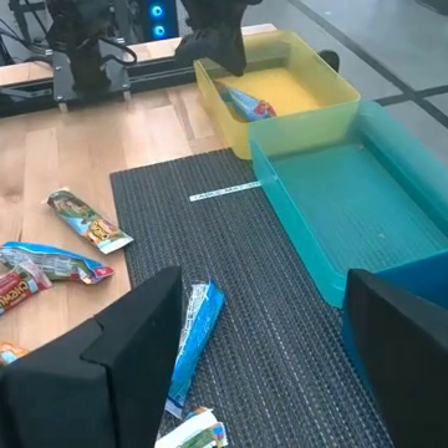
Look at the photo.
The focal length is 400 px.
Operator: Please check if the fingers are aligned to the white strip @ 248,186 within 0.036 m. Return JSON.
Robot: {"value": false}
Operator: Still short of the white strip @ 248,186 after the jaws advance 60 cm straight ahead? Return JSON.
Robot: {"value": false}
